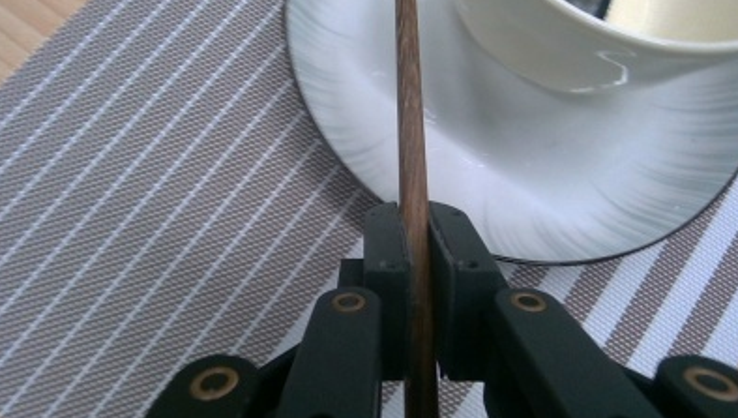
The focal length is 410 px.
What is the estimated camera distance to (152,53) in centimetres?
17.0

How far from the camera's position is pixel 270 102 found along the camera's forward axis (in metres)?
0.168

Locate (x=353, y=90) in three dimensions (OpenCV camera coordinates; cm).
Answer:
(-0.6, -4.6, 15.9)

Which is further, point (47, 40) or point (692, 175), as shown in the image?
point (47, 40)

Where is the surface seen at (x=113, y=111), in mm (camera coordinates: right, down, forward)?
(-103, -39, 165)

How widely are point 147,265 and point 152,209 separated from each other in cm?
2.2

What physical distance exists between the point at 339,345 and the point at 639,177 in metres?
0.150

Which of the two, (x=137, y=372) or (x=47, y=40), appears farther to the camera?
(x=47, y=40)

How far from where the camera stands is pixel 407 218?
0.334 ft

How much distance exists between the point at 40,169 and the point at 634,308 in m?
0.241

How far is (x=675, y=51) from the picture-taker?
0.098 m

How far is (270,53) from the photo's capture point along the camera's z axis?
0.172 m

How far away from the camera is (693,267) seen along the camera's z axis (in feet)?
0.536

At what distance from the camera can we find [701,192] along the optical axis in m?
0.140

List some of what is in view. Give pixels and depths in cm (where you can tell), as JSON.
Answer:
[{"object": "plate", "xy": [562, 188], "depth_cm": 15.9}, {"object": "chopstick", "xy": [407, 102]}]

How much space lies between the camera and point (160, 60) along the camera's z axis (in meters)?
0.170
